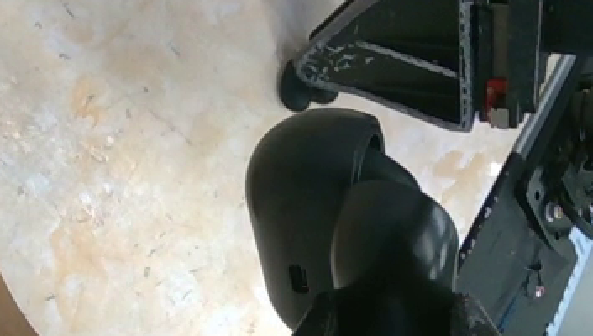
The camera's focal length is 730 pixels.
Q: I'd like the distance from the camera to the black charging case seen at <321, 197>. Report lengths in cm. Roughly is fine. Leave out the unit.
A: 13
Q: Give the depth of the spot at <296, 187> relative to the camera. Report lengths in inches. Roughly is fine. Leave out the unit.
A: 5
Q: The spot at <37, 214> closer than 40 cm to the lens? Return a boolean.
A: true
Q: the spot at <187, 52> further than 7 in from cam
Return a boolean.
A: true
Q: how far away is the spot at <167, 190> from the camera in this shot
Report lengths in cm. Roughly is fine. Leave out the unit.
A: 28
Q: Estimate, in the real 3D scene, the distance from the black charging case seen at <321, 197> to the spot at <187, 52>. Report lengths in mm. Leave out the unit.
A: 161
